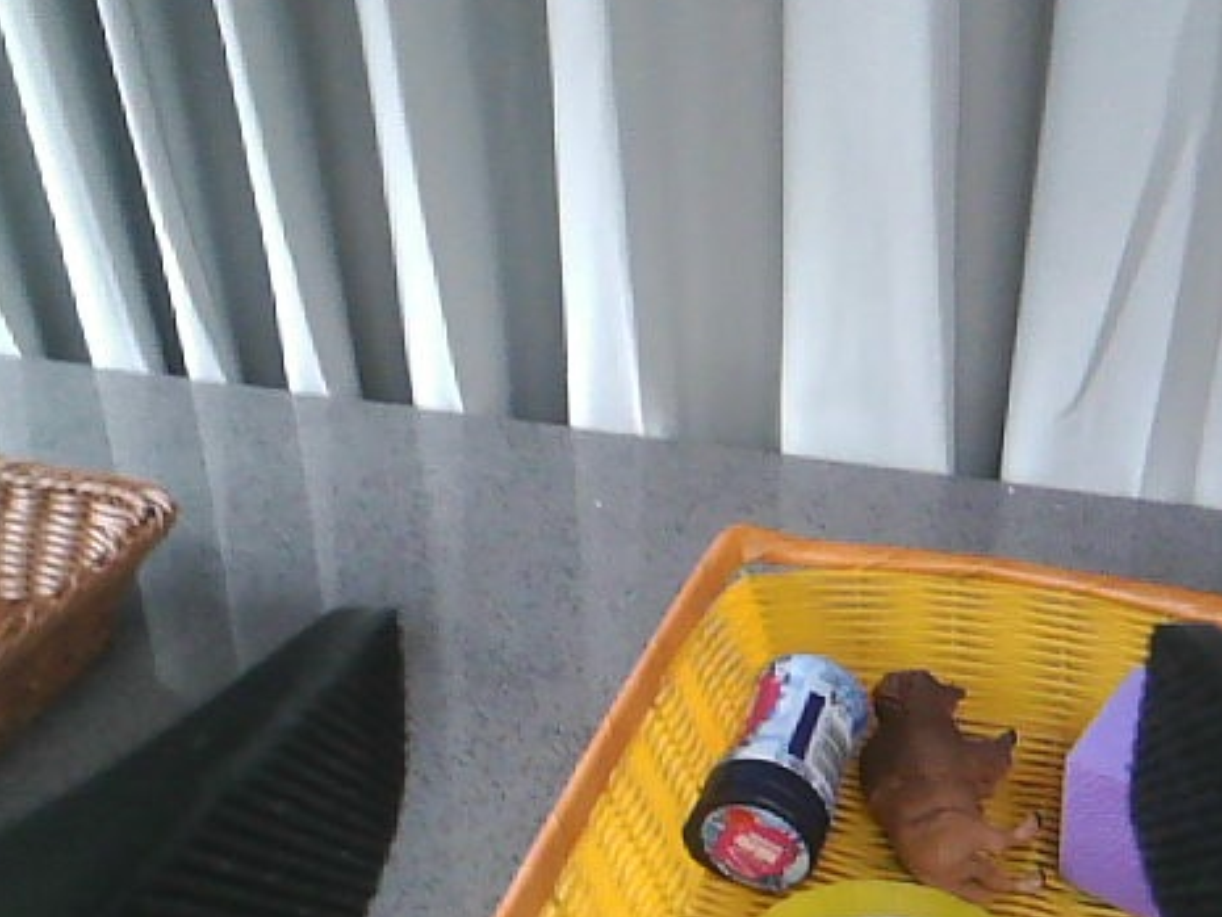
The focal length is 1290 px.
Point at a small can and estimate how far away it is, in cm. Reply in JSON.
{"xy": [758, 828], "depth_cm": 44.9}
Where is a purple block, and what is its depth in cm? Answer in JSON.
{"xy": [1102, 863], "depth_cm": 45.4}
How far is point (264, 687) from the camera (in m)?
0.095
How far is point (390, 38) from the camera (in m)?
0.707
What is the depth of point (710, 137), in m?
0.712
